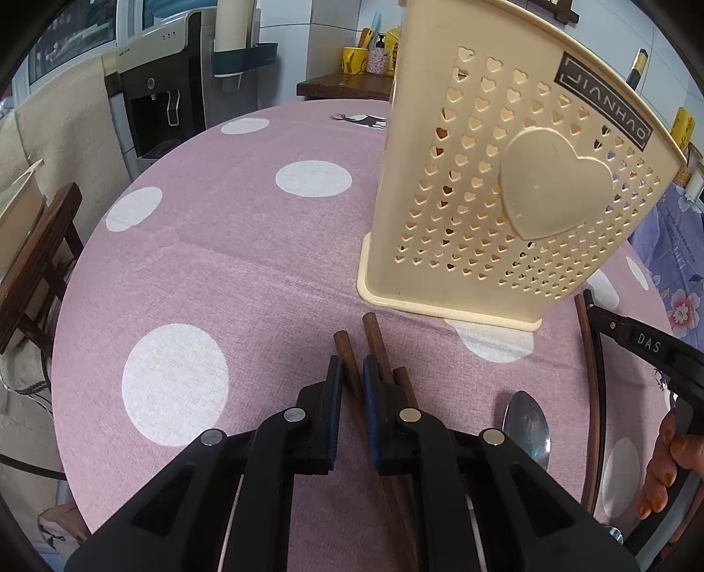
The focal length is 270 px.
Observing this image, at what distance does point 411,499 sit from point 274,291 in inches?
5.23

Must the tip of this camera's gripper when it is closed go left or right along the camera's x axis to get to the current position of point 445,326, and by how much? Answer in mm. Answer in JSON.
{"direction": "right", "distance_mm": 55}

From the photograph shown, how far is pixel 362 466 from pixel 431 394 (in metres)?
0.051

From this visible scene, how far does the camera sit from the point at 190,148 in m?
0.262

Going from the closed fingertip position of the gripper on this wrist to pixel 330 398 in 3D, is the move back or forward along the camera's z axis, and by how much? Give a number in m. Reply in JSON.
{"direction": "back", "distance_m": 0.042}

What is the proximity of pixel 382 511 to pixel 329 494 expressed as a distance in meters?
0.025

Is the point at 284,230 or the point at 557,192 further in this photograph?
the point at 284,230

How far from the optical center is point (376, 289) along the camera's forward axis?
0.151m

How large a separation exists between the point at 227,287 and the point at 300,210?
8.5cm

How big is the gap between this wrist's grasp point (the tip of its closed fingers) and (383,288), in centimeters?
4.6

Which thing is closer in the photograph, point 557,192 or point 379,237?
point 557,192

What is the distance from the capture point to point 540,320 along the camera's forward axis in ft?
0.512

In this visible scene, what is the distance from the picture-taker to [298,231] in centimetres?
18.4

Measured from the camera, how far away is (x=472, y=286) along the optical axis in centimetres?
13.4

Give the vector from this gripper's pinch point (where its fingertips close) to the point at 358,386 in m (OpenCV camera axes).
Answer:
(0.003, 0.008, -0.007)

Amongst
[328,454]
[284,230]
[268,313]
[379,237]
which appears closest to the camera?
[328,454]

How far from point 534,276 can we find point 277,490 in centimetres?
14.4

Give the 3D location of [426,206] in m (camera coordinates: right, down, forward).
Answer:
(0.029, -0.035, 0.099)

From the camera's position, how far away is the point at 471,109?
63 mm

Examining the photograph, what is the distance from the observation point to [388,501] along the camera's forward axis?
3.70 inches

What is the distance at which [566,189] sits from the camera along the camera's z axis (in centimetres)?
7.4

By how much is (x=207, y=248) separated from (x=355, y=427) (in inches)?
5.82

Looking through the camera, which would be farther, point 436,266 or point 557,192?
point 436,266

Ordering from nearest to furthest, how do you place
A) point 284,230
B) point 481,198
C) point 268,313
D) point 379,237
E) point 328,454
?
point 328,454 → point 481,198 → point 379,237 → point 268,313 → point 284,230

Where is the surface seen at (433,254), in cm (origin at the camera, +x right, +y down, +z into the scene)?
(3.8, -1.9, 12.2)

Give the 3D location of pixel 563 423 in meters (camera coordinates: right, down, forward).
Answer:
(0.134, 0.081, 0.117)

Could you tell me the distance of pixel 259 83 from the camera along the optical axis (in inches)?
23.43
